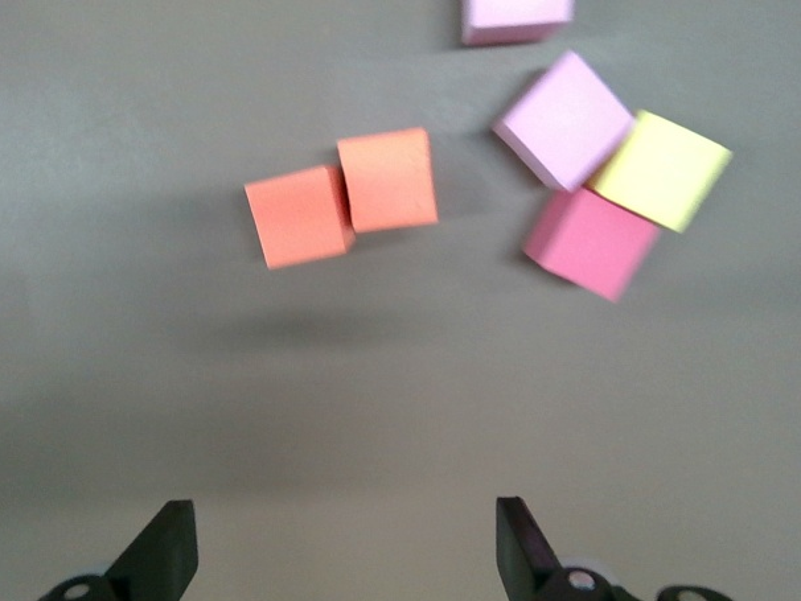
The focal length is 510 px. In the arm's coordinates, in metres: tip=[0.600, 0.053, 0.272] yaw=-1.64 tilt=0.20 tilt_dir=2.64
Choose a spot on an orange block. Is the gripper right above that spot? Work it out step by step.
Orange block: pixel (385, 165)
Going straight down, the gripper lands at: (393, 291)
Offset right in the image: about -0.001 m
Offset up in the image: about 0.102 m
Image right, in the arm's axes = (cos(yaw), sin(yaw)) = (cos(-1.64), sin(-1.64)) = (-0.069, -0.998)
Image up, in the arm's axes = (-sin(yaw), cos(yaw)) = (0.998, -0.069)
Move = offset right * image right + offset up * image up = -0.001 * (-0.069, -0.998) + 0.102 * (0.998, -0.069) = (0.102, -0.006) m
New position = tip + move = (0.600, 0.053) + (0.102, -0.006) = (0.702, 0.047) m
Distance to move = sqrt(0.102^2 + (-0.006)^2) = 0.102 m
Lined up (within 0.02 m)? 0.102 >= 0.02, so no
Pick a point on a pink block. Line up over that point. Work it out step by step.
Pink block: pixel (584, 241)
Going straight down, the gripper lands at: (393, 291)
Offset right in the image: about 0.136 m
Offset up in the image: about 0.051 m
Image right, in the arm's axes = (cos(yaw), sin(yaw)) = (cos(-1.64), sin(-1.64)) = (-0.069, -0.998)
Image up, in the arm's axes = (-sin(yaw), cos(yaw)) = (0.998, -0.069)
Move = offset right * image right + offset up * image up = 0.136 * (-0.069, -0.998) + 0.051 * (0.998, -0.069) = (0.042, -0.139) m
New position = tip + move = (0.600, 0.053) + (0.042, -0.139) = (0.642, -0.086) m
Distance to move = sqrt(0.042^2 + (-0.139)^2) = 0.145 m
Lined up already (within 0.02 m)? 0.145 >= 0.02, so no
